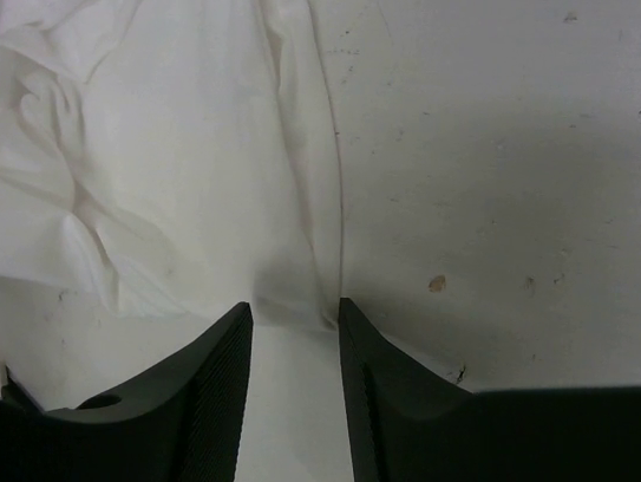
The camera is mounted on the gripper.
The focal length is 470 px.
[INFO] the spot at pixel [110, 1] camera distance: 20.1 cm
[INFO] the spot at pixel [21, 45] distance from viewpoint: 23.4 cm
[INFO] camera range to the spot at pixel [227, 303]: 18.6 cm
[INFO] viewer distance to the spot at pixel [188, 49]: 17.5 cm
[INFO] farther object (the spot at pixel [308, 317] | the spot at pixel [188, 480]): the spot at pixel [308, 317]
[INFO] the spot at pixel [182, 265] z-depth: 20.0 cm
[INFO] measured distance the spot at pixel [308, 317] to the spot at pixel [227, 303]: 4.3 cm
